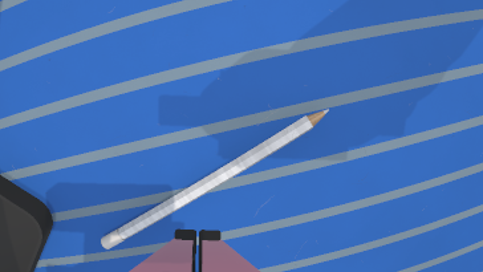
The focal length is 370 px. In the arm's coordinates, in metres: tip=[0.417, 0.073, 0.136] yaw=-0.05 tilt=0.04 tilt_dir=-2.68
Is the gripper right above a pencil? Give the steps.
Pencil: at (214, 179)
Where the gripper would land: (204, 172)
Offset right in the picture: about 0.006 m
Offset up in the picture: about -0.001 m
Picture right, in the arm's axes = (cos(yaw), sin(yaw)) = (cos(-0.05), sin(-0.05)) = (0.999, -0.050)
Picture up, in the arm's axes = (-sin(yaw), cos(yaw)) = (0.050, 0.999)
Move = offset right * picture right + offset up * picture up = 0.006 * (0.999, -0.050) + (-0.001) * (0.050, 0.999) = (0.006, -0.001) m
New position = tip + move = (0.417, 0.073) + (0.006, -0.001) = (0.423, 0.072) m
Length of the move = sqrt(0.006^2 + (-0.001)^2) = 0.006 m
Lined up (within 0.02 m)? 0.006 < 0.02, so yes
